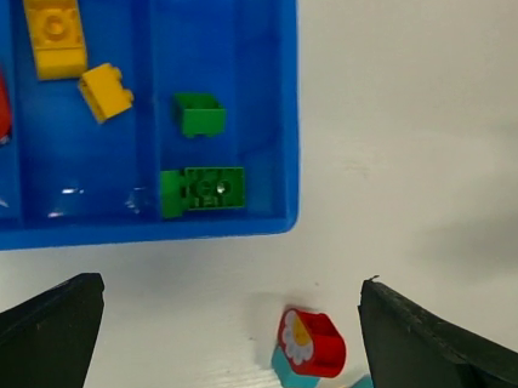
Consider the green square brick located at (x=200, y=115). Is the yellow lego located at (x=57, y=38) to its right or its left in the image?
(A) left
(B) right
(A) left
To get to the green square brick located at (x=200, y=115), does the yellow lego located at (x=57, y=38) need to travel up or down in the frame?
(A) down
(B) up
(A) down
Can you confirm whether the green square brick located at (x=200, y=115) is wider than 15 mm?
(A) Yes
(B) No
(A) Yes
